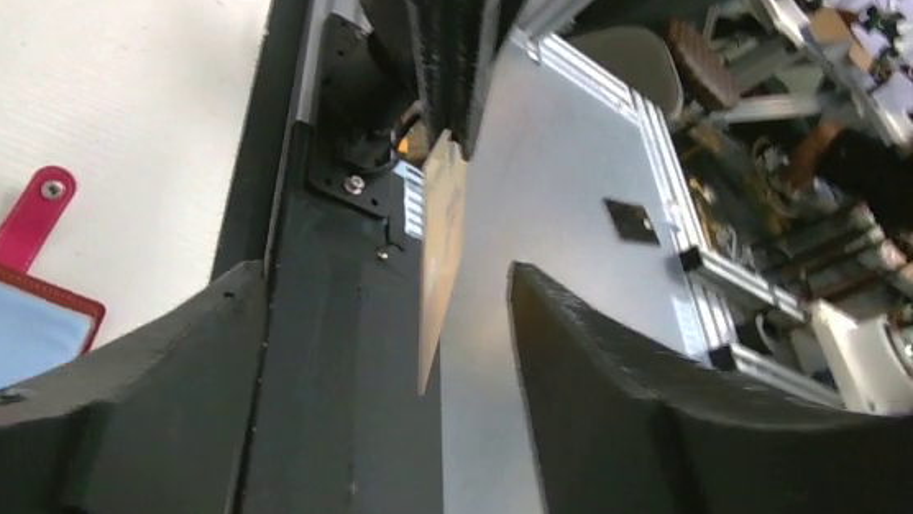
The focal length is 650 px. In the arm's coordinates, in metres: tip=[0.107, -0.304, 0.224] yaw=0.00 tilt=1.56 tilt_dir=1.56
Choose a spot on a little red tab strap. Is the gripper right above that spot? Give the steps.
Little red tab strap: pixel (23, 232)
Going straight down, the gripper lands at: (96, 480)
Offset right in the image ≈ -0.066 m
Offset up in the image ≈ 0.102 m
Image right, in the arm's axes = (cos(yaw), sin(yaw)) = (cos(0.00), sin(0.00)) = (1.000, 0.000)
Image up, in the arm's axes = (-sin(yaw), cos(yaw)) = (0.000, 1.000)
Move = offset right × image right + offset up × image up = -0.066 × (1.000, 0.000) + 0.102 × (0.000, 1.000) = (-0.066, 0.102) m
Goal = tip + move = (0.107, -0.304) + (-0.066, 0.102) = (0.041, -0.202) m
Distance to move = √((-0.066)² + 0.102²) = 0.121 m
Lined up (within 0.02 m)? 0.121 ≥ 0.02, so no
